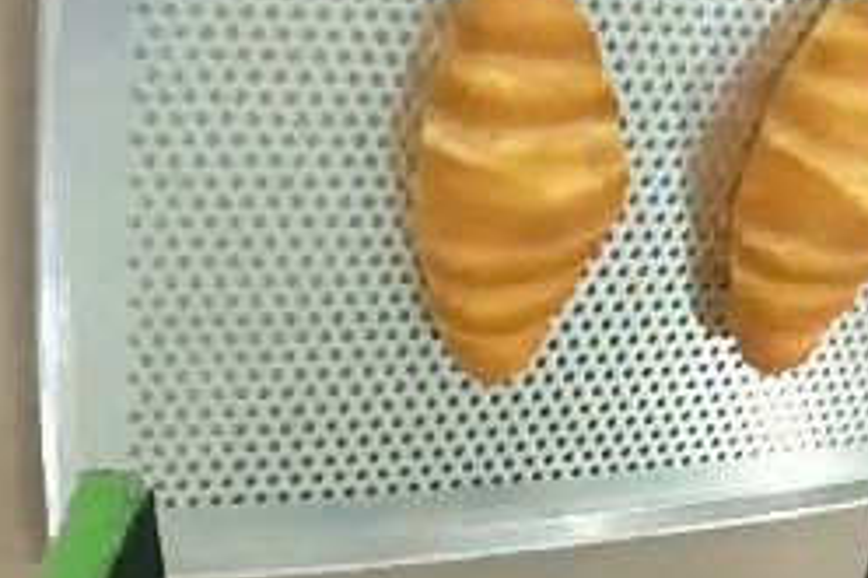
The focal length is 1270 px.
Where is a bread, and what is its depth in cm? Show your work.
Pixel: (512, 141)
Endpoints: (411, 164), (628, 164)
Apparent size = 628 - 411 = 217 px
Real size ≈ 6.9 cm
Distance from the camera = focal length × real size / apparent size = 1270 × 6.9 / 217 = 40.4 cm
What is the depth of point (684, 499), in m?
0.501
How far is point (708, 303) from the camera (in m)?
0.478
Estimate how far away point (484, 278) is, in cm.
40.0
